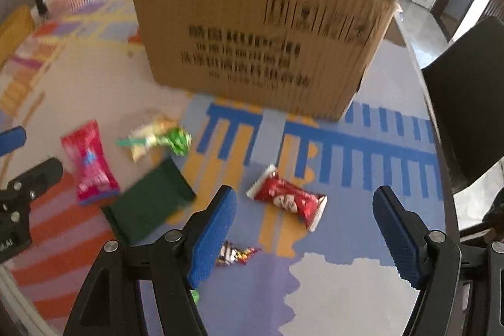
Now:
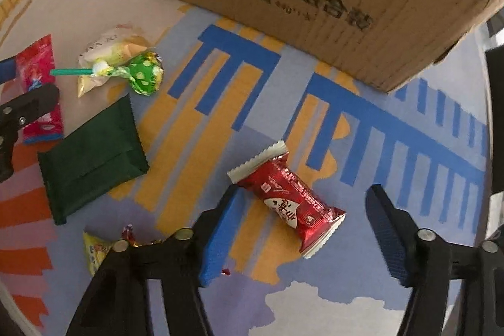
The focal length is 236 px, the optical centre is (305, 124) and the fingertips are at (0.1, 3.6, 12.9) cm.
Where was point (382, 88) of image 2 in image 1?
[333, 119]
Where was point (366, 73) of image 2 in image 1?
[319, 112]
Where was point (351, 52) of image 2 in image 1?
[305, 101]
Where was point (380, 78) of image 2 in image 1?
[329, 112]
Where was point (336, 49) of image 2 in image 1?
[295, 102]
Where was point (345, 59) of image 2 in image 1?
[303, 107]
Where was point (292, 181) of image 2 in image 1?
[285, 185]
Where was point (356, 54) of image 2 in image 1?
[308, 102]
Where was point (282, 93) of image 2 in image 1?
[269, 137]
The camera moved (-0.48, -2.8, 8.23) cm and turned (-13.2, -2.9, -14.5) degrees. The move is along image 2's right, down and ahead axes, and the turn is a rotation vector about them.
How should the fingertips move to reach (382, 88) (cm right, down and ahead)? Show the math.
Same point in image 1: (333, 119)
Lens distortion: too large to triangulate
Depth by eye ≈ 16.3 cm
Right of the camera ≈ 5.6 cm
Down from the camera ≈ -2.6 cm
From the fingertips = (right, down, depth) − fingertips = (5.6, -2.6, 16.3) − (0.1, 3.6, 12.9) = (5.5, -6.2, 3.4) cm
Between the fingers? no
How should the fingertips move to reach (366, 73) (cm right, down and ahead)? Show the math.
Same point in image 1: (319, 112)
Lens distortion: small
Corrected for the turn = (319, 112) rotated by (13.2, 2.9, 14.5) degrees = (341, 62)
Shift in x = 341 − 366 = -25 px
Pixels from centre = 341 − 305 = 36 px
Depth = (focal length × move right − pixels from centre × move ahead) / shift = (236 × (-0.48) − 36 × 8.23) / (-25) = (-113.28 − 296.28) / (-25) = -409.56 / (-25) = 16.4 cm
Right of the camera ≈ 4.5 cm
Down from the camera ≈ -3.7 cm
From the fingertips = (right, down, depth) − fingertips = (4.5, -3.7, 16.4) − (0.1, 3.6, 12.9) = (4.4, -7.3, 3.5) cm
Between the fingers? no
